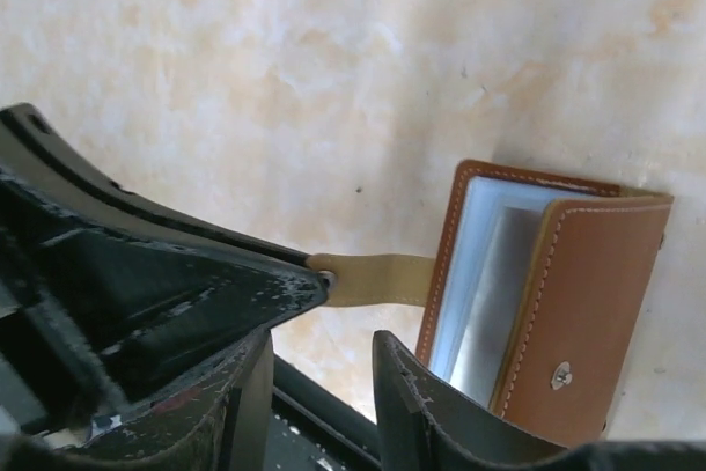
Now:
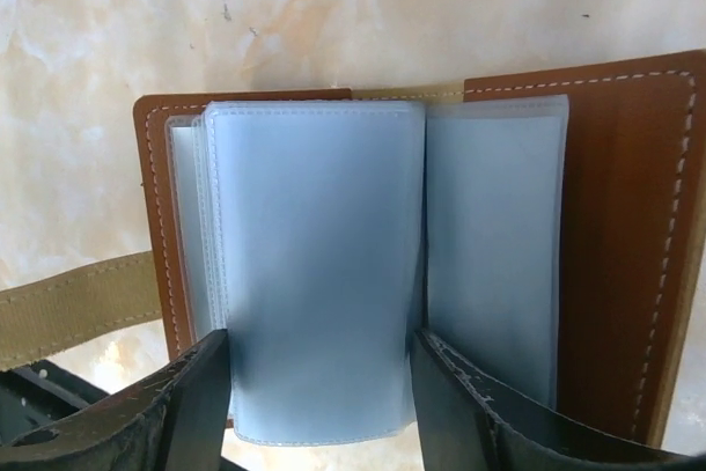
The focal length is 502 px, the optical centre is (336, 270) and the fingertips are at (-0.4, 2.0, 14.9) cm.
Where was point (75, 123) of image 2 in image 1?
[309, 137]
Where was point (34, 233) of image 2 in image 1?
[246, 217]
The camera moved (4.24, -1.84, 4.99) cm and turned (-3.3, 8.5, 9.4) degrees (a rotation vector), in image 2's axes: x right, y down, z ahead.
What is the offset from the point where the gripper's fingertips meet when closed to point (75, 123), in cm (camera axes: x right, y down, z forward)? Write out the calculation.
Same point in image 1: (309, 137)
Lens distortion: small
Without the rotation = (309, 137) rotated by (3.3, -8.5, -9.4) degrees = (207, 115)
Disparity in x = 207 - 75 = 132 px
Pixels from centre = 207 - 336 = -129 px
Depth = (focal length * move right - pixels from centre * move ahead) / disparity = (502 * 4.24 - (-129) * 4.99) / 132 = (2128.48 - (-643.71)) / 132 = 2772.19 / 132 = 21.0 cm
Right of the camera = (x - centre x) * depth / focal length = (75 - 336) * 21.0 / 502 = -10.9 cm
Down from the camera = (y - centre y) * depth / focal length = (123 - 270) * 21.0 / 502 = -6.1 cm
Offset = (right, down, depth) - fingertips = (-10.9, -6.1, 21.0) - (-0.4, 2.0, 14.9) = (-10.5, -8.1, 6.1) cm
Between the fingers? no
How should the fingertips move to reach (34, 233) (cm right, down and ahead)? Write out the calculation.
Same point in image 1: (246, 217)
Lens distortion: small
Without the rotation = (246, 217) rotated by (3.3, -8.5, -9.4) degrees = (155, 207)
Disparity in x = 155 - 34 = 121 px
Pixels from centre = 155 - 336 = -181 px
Depth = (focal length * move right - pixels from centre * move ahead) / disparity = (502 * 4.24 - (-181) * 4.99) / 121 = (2128.48 - (-903.19)) / 121 = 3031.67 / 121 = 25.1 cm
Right of the camera ≈ -15.3 cm
Down from the camera ≈ -1.9 cm
Offset = (right, down, depth) - fingertips = (-15.3, -1.9, 25.1) - (-0.4, 2.0, 14.9) = (-14.9, -3.9, 10.2) cm
Between the fingers? no
